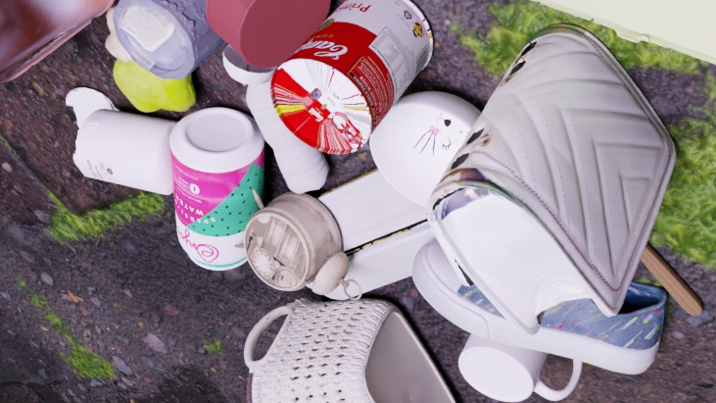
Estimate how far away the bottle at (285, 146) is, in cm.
84.1
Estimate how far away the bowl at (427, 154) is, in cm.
76.9
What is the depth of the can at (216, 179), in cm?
90.5
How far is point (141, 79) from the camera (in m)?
0.844
